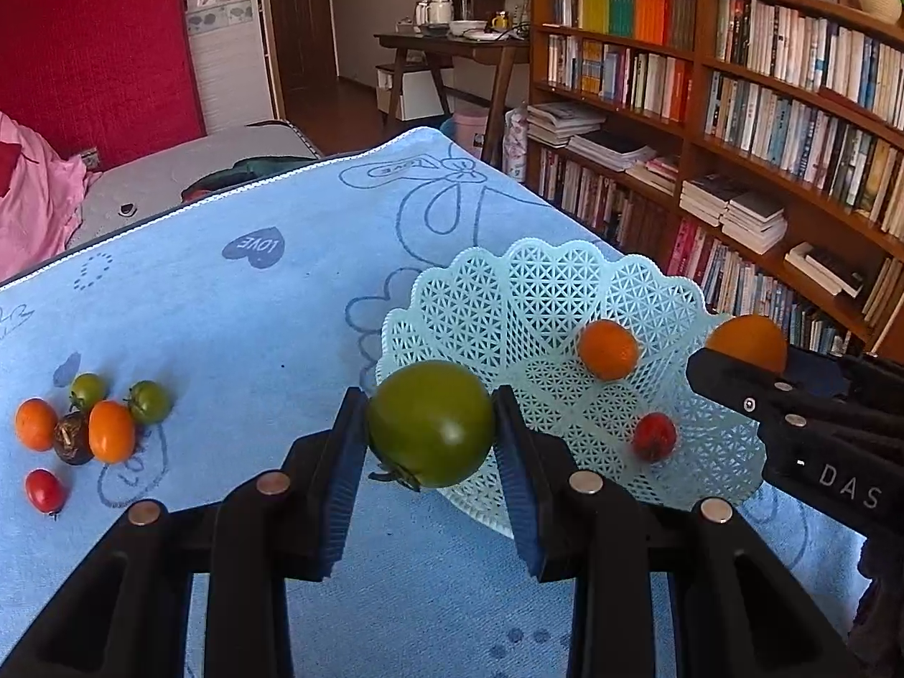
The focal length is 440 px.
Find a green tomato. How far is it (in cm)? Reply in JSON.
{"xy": [431, 413], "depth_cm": 10.5}
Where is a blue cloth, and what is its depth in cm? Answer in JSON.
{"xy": [252, 299], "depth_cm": 34.9}
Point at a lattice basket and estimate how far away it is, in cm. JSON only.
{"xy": [511, 315], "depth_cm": 29.3}
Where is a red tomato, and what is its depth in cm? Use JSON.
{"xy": [655, 435], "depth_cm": 20.5}
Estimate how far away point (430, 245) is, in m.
0.395
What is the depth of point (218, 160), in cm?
168.3
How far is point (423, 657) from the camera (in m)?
0.150
